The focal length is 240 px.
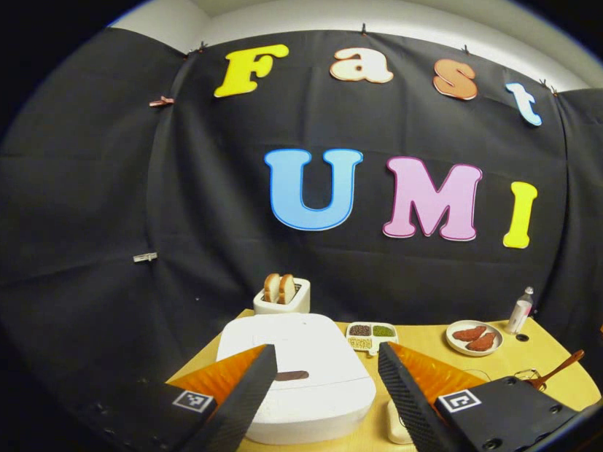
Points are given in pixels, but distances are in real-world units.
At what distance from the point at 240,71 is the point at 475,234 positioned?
1193 millimetres

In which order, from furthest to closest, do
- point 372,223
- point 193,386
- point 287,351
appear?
point 372,223 → point 287,351 → point 193,386

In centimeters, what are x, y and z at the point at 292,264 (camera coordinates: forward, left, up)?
(82.2, 3.3, -15.5)

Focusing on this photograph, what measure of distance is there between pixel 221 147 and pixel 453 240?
3.113 feet

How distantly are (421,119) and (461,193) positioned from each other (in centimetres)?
32.8

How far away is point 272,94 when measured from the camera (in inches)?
30.27

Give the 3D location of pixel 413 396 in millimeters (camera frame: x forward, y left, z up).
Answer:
(63, -45, -81)

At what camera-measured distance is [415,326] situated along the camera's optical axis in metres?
0.675

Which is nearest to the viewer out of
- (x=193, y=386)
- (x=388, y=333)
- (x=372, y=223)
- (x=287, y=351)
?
(x=193, y=386)

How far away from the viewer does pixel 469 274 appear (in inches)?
27.16

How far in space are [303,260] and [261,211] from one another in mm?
251

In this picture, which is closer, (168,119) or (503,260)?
(503,260)

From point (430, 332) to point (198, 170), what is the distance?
3.509ft

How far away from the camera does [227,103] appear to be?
798mm

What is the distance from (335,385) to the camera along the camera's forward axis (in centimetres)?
25.3

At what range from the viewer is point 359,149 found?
2.431ft

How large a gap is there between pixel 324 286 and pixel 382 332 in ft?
0.914

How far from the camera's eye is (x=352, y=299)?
0.791 metres

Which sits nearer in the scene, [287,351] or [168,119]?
[287,351]

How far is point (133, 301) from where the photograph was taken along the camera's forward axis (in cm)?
68.8

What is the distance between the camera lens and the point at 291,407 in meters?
0.211

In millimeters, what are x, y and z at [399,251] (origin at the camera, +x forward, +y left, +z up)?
(746, -335, -99)

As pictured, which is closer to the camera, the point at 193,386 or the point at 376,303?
the point at 193,386
